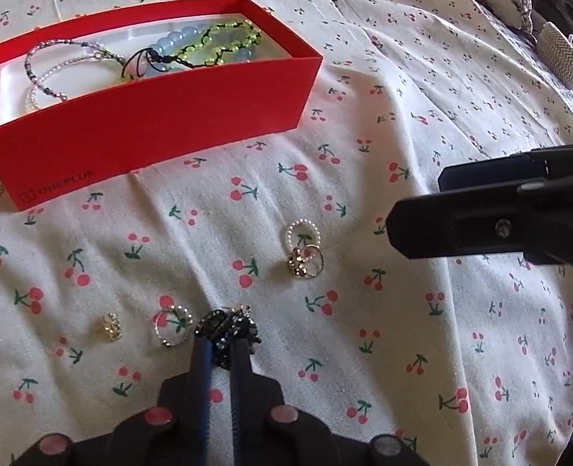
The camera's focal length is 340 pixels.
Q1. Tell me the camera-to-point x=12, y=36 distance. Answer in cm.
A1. 19.7 cm.

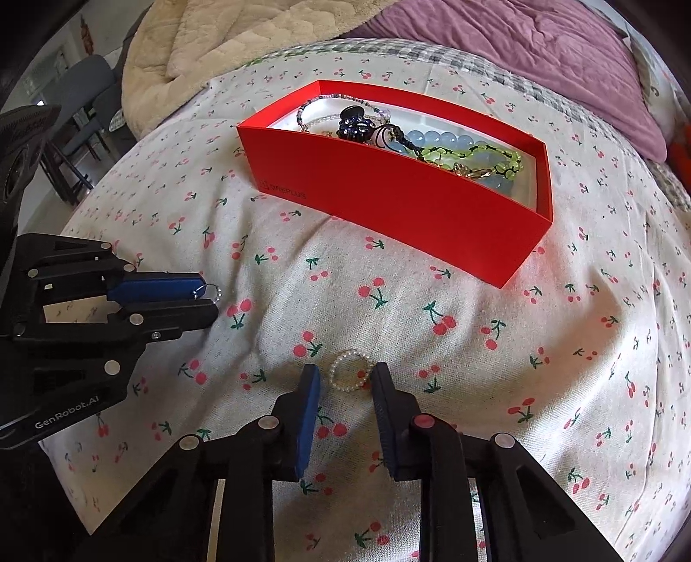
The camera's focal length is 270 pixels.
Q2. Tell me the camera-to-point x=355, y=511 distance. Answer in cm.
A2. 8.1 cm.

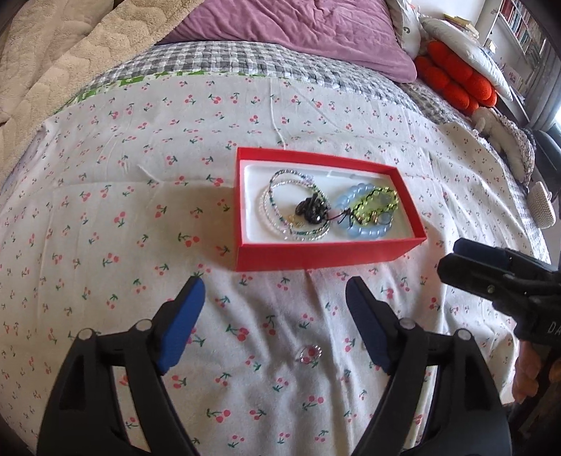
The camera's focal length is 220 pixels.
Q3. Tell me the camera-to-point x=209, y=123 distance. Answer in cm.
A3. 25.8 cm.

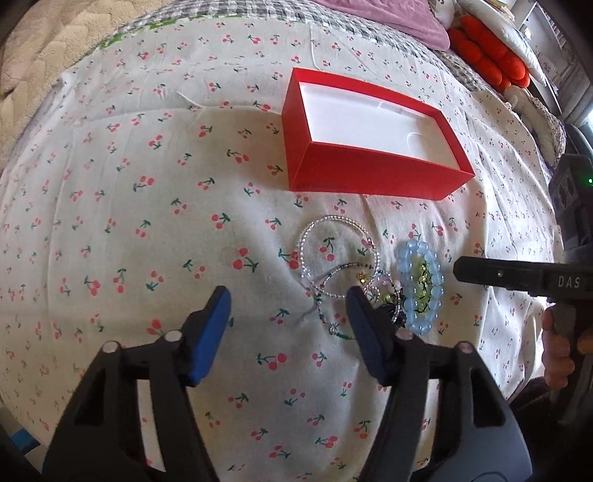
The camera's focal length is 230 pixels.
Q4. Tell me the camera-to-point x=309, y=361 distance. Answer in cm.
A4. 13.5 cm.

